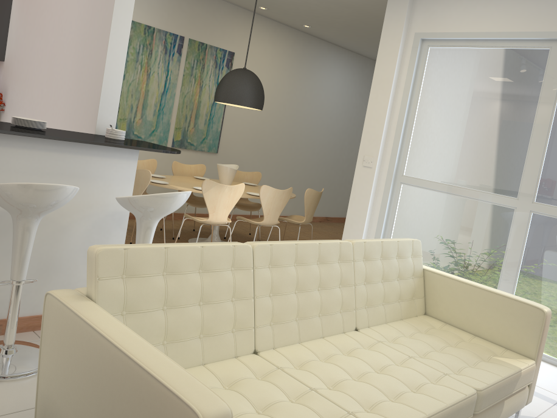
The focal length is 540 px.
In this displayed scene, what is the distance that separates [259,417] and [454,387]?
3.49ft

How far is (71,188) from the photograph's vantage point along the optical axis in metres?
2.74

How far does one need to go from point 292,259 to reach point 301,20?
239 inches

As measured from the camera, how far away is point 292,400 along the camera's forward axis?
2.17 meters

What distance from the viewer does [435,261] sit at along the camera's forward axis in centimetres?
523

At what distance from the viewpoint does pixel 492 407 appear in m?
2.78

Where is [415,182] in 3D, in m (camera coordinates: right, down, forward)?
(1.37, -0.27, 5.38)

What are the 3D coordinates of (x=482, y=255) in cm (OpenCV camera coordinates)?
(185, 42, 492)

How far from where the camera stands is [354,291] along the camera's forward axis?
3075 mm

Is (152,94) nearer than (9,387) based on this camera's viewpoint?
No

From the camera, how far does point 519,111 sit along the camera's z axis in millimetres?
4703

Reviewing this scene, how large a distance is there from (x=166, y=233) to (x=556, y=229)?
434cm

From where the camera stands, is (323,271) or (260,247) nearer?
(260,247)

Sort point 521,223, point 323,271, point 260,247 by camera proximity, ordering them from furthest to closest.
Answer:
point 521,223 → point 323,271 → point 260,247

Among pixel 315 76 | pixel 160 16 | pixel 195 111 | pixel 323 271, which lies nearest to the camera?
pixel 323 271

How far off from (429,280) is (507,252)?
1.52 meters

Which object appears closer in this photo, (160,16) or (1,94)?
(1,94)

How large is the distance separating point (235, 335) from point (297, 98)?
6.98 meters

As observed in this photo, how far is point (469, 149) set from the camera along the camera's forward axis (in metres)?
5.01

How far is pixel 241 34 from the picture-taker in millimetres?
7837

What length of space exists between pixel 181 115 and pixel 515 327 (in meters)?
5.39

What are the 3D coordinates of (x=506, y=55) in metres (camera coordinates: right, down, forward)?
(2.05, -1.38, 4.79)

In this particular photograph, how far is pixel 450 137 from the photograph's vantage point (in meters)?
5.15
